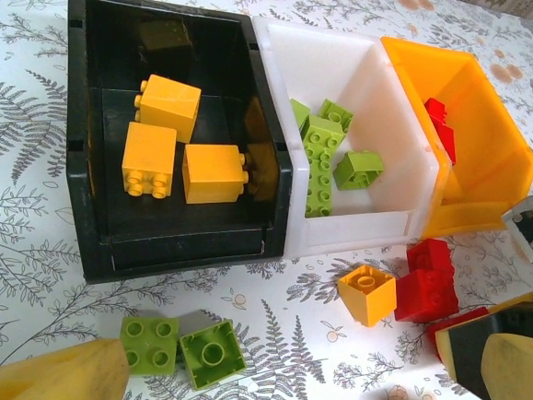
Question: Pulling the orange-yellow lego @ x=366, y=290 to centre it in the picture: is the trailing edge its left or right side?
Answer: Right.

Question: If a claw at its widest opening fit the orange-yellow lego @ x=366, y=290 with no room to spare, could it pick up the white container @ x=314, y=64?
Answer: No.

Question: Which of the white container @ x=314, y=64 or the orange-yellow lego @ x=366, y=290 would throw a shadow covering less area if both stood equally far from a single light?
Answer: The orange-yellow lego.

